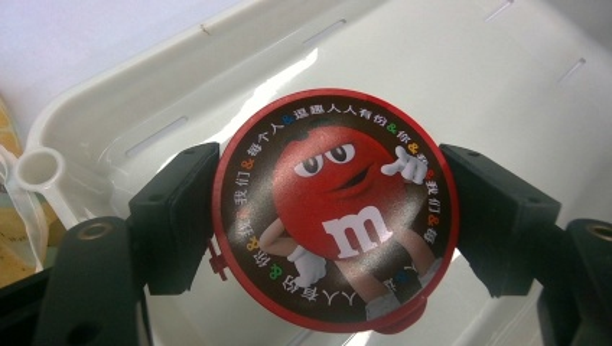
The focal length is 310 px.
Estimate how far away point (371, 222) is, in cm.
7.8
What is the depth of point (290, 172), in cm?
7.9
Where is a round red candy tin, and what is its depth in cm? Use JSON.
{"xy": [337, 212], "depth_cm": 7.7}
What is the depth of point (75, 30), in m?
0.18
